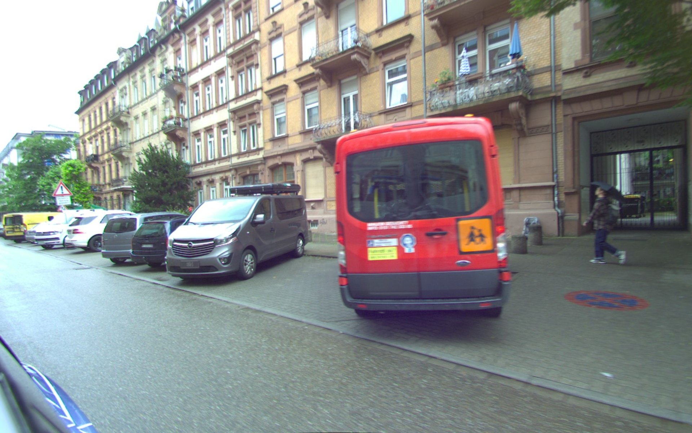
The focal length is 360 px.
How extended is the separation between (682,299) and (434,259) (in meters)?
3.92

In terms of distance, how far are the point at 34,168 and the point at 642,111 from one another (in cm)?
6123

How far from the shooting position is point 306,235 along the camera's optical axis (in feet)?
38.5

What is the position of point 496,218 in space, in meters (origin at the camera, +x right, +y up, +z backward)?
(1.67, -0.03, -3.83)

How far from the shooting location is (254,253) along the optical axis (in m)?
8.63

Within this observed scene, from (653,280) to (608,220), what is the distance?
1793 mm

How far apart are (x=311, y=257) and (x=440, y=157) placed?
7.64 metres

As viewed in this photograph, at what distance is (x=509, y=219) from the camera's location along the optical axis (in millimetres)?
3817

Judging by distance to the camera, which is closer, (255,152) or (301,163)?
(301,163)

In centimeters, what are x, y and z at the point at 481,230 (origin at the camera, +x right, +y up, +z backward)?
(151, -15, -386)

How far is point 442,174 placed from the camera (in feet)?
13.1

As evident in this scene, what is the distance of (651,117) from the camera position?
11.7m

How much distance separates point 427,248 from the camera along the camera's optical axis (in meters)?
3.93

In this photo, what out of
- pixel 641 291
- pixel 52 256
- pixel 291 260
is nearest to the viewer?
pixel 641 291

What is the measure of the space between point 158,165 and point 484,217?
2615cm

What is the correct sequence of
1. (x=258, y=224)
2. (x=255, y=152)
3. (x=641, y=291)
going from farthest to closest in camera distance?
(x=255, y=152)
(x=258, y=224)
(x=641, y=291)

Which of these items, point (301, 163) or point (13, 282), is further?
point (301, 163)

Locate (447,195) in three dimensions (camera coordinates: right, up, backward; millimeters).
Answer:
(1162, 209, -3907)

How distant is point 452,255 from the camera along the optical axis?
152 inches

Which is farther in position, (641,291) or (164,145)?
(164,145)

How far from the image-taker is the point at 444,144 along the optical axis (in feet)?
13.0

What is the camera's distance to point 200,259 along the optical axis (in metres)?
7.62

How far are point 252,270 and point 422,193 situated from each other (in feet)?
18.1
